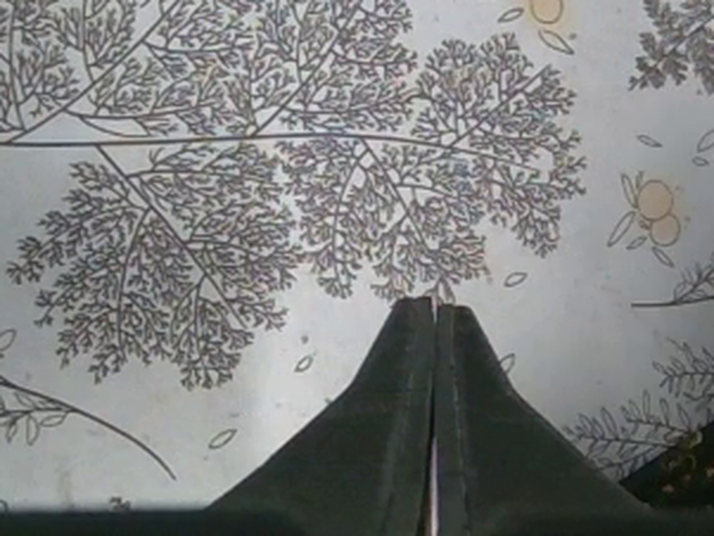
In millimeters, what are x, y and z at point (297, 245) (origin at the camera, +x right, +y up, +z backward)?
(-11, 5, -207)

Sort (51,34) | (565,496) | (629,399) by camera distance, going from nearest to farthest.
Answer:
(565,496), (51,34), (629,399)

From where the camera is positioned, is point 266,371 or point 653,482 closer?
point 266,371

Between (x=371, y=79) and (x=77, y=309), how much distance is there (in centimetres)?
7.3

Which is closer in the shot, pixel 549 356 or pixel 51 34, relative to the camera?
pixel 51 34

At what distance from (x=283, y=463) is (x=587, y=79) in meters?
0.159

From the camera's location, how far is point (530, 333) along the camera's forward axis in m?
0.227

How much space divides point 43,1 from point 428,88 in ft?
0.253

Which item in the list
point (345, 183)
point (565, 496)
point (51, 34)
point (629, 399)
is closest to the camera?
point (565, 496)

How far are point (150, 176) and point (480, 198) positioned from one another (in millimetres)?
70

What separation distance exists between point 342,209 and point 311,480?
12.8 cm

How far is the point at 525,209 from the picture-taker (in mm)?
224

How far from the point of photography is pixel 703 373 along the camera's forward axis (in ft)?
0.799

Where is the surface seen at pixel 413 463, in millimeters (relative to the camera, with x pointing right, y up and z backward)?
(5, -17, -90)

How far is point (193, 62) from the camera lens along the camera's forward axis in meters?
0.197

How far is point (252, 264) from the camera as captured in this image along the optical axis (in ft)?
0.672

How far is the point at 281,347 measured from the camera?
20.8 cm

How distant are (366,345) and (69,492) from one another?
63 mm

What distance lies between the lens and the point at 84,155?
193 mm

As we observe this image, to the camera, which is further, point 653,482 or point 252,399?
point 653,482

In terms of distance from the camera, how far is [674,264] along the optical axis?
239mm

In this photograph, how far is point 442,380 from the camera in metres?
0.112

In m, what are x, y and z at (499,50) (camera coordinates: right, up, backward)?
(0.031, 0.047, -0.219)
